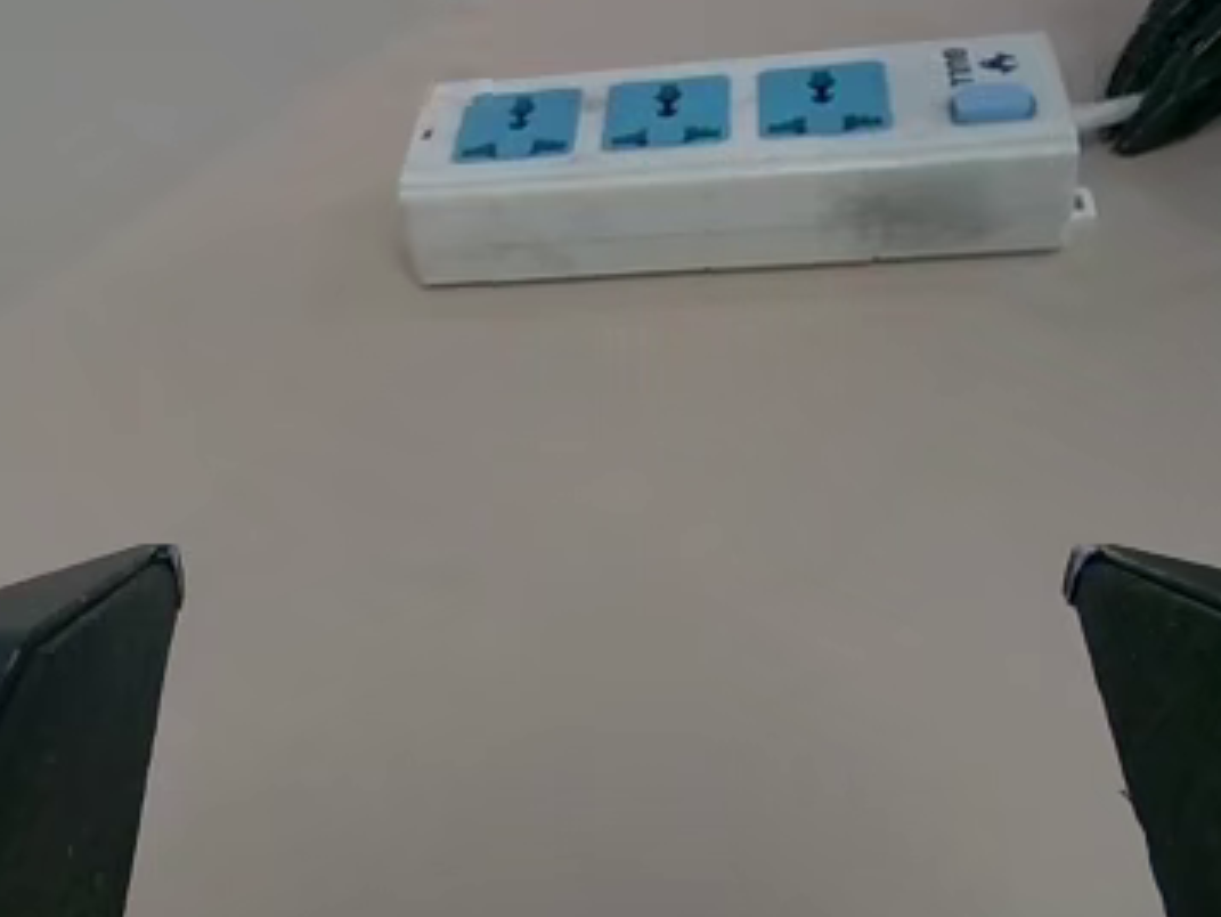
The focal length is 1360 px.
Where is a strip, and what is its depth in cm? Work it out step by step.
Location: (747, 172)
Edges: (397, 184), (1079, 139)
Apparent span = sqrt((1079 - 397)**2 + (184 - 139)**2) = 683 px
True span ~ 17.0 cm
Depth = focal length * true span / apparent span = 1360 * 17.0 / 683 = 33.9 cm
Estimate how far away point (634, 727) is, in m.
0.272
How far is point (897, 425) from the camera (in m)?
0.318
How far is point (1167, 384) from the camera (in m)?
0.311
